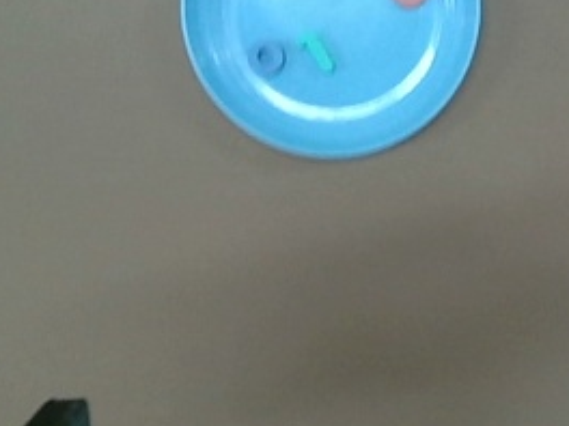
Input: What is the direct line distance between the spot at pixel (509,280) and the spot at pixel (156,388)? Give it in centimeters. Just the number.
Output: 26.6
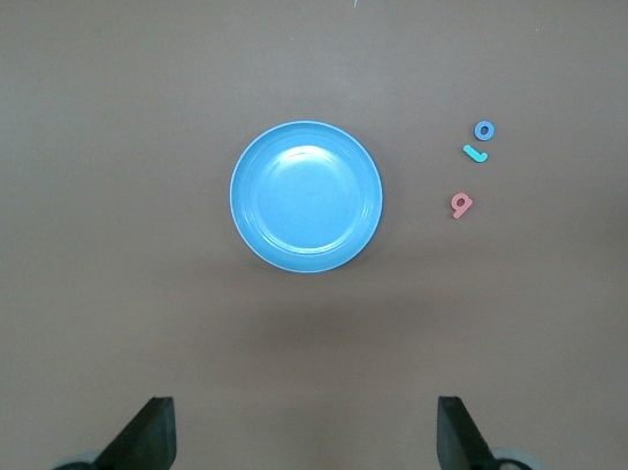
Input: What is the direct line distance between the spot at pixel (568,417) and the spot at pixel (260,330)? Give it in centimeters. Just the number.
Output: 47.5
